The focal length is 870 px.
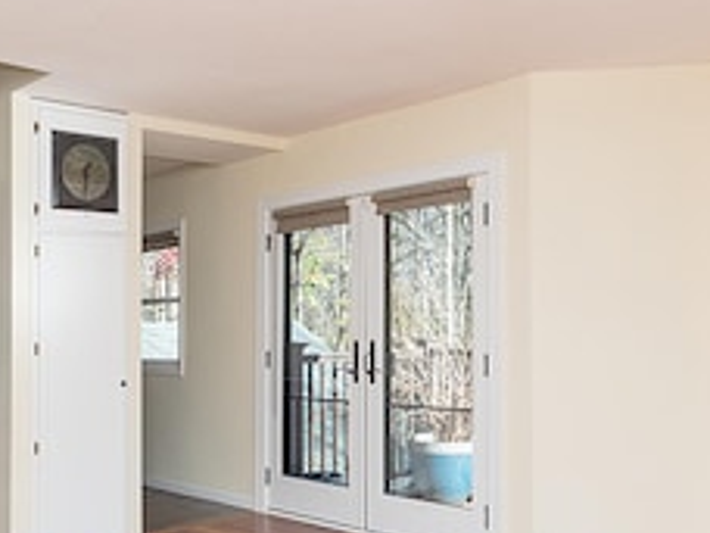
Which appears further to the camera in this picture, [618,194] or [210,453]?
[210,453]

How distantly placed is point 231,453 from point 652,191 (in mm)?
3293

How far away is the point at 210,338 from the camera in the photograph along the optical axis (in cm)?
640

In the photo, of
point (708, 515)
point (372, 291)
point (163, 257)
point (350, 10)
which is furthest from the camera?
point (163, 257)

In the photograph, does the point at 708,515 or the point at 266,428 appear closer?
the point at 708,515

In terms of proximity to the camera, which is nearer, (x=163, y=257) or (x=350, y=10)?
(x=350, y=10)

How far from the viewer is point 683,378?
4.62 m

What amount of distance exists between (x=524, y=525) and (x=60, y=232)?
294 centimetres

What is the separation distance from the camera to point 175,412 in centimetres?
668

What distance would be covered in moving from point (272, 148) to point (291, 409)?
179 cm

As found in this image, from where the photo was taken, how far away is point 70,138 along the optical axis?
15.5ft

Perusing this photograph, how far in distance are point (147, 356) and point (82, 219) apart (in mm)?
2467

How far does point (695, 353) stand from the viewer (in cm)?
462

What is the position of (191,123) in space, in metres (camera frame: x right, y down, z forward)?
(-1.05, -0.87, 5.39)

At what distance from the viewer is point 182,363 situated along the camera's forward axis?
21.7 ft

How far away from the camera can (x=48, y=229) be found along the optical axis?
4.56m

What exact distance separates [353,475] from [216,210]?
2.27 m

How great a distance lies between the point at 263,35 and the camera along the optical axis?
152 inches

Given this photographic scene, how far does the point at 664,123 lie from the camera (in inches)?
186

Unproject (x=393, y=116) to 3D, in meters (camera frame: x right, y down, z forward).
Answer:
(0.19, -0.87, 5.40)

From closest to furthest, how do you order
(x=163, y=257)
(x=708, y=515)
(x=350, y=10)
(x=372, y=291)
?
(x=350, y=10) < (x=708, y=515) < (x=372, y=291) < (x=163, y=257)

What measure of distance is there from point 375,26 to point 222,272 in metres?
2.95

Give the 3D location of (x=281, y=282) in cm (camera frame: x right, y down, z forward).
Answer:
(-54, 12, 599)
